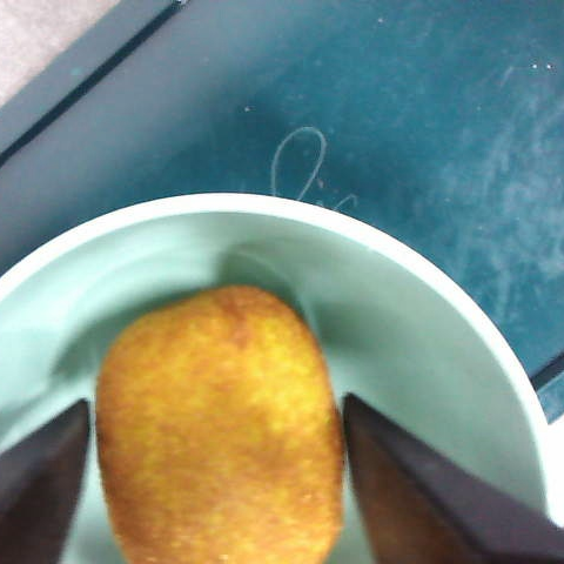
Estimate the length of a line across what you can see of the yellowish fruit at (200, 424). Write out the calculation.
Actual span ≈ 5.1 cm
Edges: (96, 424), (340, 424)
Apparent span = 340 - 96 = 244 px
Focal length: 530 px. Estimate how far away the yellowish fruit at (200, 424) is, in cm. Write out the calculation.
Depth = focal length · actual span / apparent span = 530 · 5.1 / 244 = 11.1 cm
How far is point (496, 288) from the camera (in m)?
0.150
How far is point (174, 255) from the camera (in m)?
0.128
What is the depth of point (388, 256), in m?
0.096
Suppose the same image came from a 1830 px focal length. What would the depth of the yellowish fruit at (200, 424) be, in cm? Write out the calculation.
Depth = focal length · actual span / apparent span = 1830 · 5.1 / 244 = 38.2 cm
